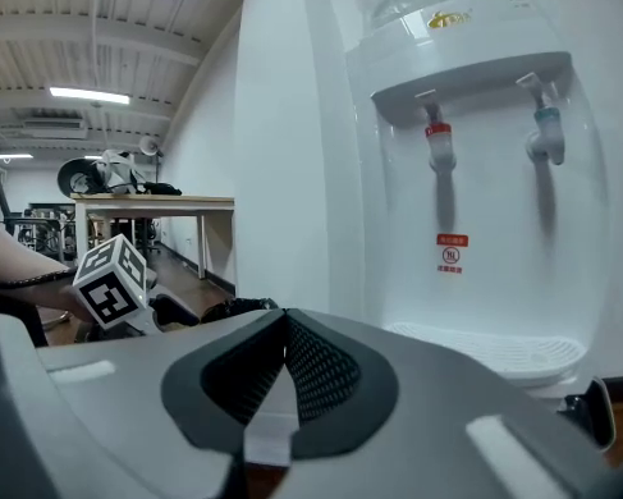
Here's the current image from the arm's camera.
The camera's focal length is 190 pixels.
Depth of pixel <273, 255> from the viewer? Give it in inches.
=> around 25.8 inches
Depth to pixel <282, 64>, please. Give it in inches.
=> around 19.6 inches
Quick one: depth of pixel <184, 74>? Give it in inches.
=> around 70.1 inches
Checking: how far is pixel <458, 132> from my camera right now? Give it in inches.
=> around 6.3 inches
